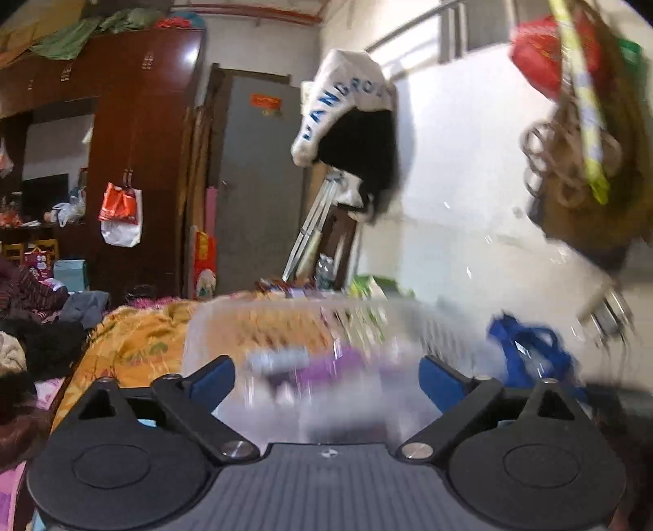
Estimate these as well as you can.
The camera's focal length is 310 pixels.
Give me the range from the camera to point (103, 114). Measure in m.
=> 1.520 m
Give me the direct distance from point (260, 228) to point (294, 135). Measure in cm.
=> 88.8 cm
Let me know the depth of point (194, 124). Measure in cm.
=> 212.6 cm
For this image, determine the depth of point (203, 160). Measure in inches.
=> 89.5 in
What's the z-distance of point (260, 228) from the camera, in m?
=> 2.595 m
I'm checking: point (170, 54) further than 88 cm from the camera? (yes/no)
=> Yes
